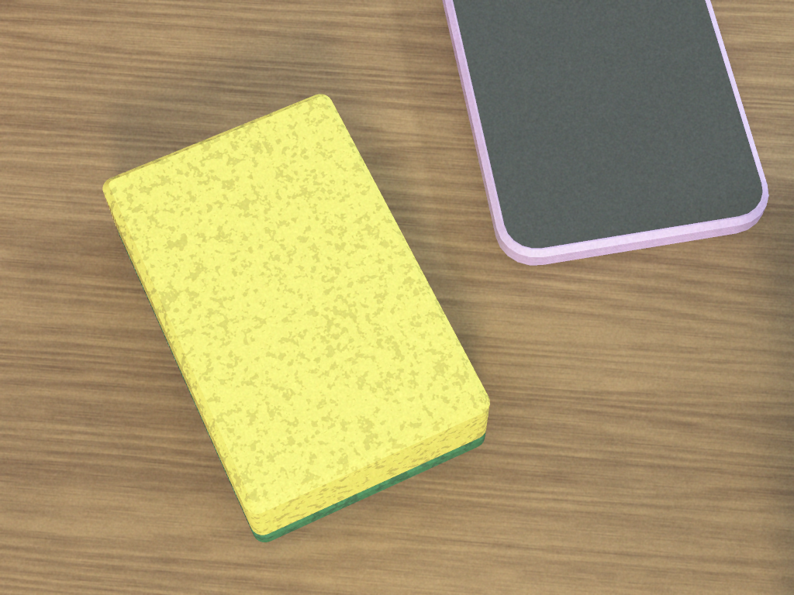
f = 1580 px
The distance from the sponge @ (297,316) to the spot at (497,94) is 96 mm.
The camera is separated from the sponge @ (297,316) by 396 mm.
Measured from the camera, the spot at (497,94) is 446 mm away.
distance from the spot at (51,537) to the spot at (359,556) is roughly 79 mm
